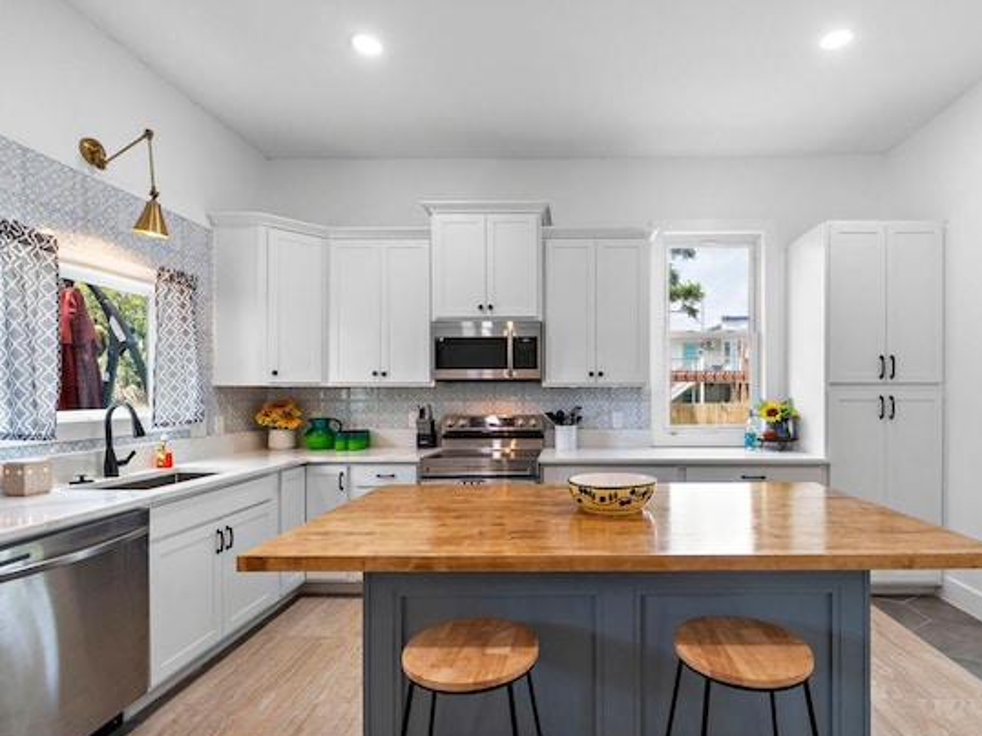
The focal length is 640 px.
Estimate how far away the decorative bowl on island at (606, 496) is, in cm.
190.8
